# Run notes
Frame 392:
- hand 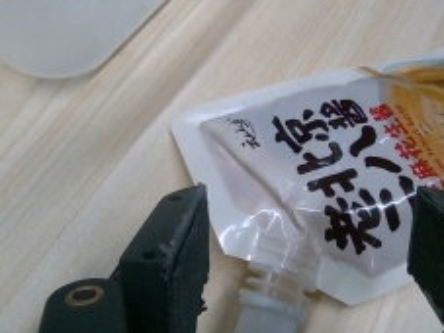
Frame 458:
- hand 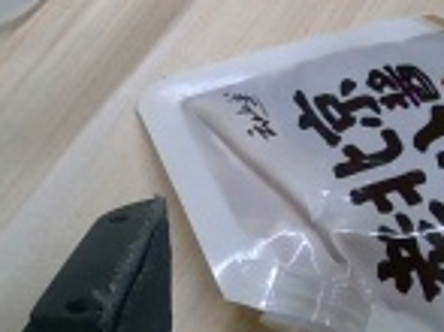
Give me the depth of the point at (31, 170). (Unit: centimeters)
15.2 cm
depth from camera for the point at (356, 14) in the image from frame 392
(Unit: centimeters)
19.9 cm
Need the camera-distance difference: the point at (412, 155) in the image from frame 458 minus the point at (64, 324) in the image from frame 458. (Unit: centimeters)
7.3 cm
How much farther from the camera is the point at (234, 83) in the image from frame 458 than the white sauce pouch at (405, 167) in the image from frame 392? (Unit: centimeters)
2.7 cm
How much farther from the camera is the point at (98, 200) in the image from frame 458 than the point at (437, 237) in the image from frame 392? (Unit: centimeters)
7.7 cm
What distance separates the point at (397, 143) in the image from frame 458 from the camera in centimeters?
14.8 cm
